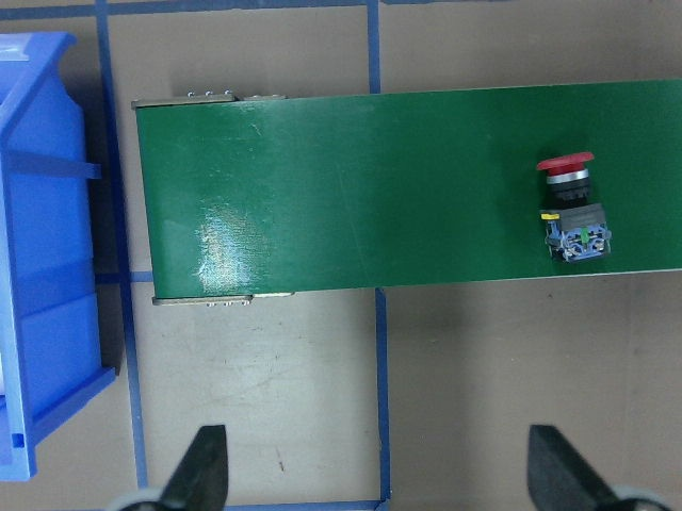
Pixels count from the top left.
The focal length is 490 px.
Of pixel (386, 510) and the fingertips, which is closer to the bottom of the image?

pixel (386, 510)

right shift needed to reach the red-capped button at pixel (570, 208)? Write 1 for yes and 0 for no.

1

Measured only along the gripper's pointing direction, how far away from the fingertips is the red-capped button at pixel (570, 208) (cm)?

21.9

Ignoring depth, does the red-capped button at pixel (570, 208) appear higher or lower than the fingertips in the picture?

higher

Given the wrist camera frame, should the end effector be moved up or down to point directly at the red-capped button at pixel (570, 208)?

up

